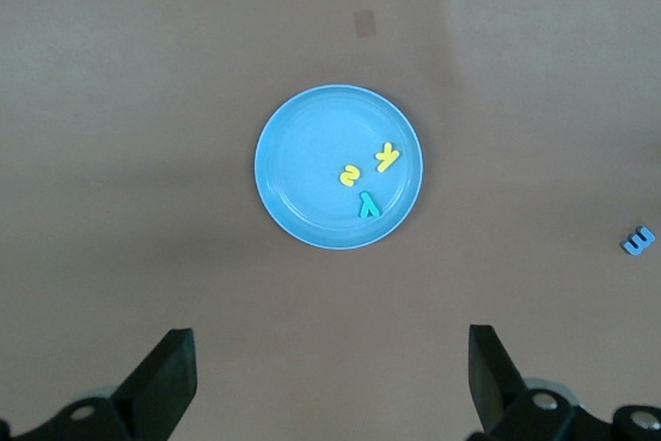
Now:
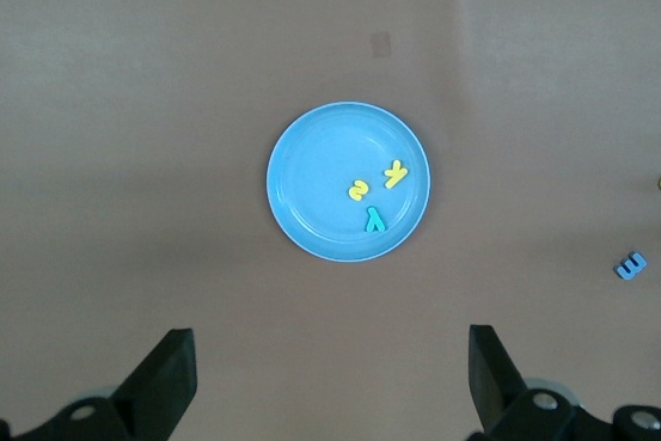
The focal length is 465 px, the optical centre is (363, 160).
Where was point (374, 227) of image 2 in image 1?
[368, 213]
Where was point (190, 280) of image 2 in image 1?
[186, 274]
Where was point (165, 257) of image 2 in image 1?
[159, 252]
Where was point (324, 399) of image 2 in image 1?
[327, 388]
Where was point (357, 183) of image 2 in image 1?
[349, 168]
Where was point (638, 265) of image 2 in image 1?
[646, 240]
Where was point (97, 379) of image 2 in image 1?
[97, 378]
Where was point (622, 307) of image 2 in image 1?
[630, 284]
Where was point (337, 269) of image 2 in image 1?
[333, 257]
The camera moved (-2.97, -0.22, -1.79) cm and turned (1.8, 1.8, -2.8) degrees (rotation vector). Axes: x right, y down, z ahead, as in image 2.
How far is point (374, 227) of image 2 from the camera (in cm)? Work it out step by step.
Same point in image 1: (368, 213)
Lens distortion: small
With the camera's turn undone = (368, 213) rotated by (-1.8, -1.8, 2.8) degrees = (350, 228)
Disparity in x = 350 - 374 = -24 px
Pixels from centre = 350 - 363 = -13 px
Depth = (focal length * move right - pixels from centre * move ahead) / disparity = (465 * (-2.97) - (-13) * (-1.79)) / (-24) = (-1381.05 - 23.27) / (-24) = -1404.32 / (-24) = 58.5 cm
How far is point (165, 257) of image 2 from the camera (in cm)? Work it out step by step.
Same point in image 1: (159, 252)
Lens distortion: small
With the camera's turn undone = (159, 252) rotated by (-1.8, -1.8, 2.8) degrees = (135, 258)
Disparity in x = 135 - 165 = -30 px
Pixels from centre = 135 - 363 = -228 px
Depth = (focal length * move right - pixels from centre * move ahead) / disparity = (465 * (-2.97) - (-228) * (-1.79)) / (-30) = (-1381.05 - 408.12) / (-30) = -1789.17 / (-30) = 59.6 cm
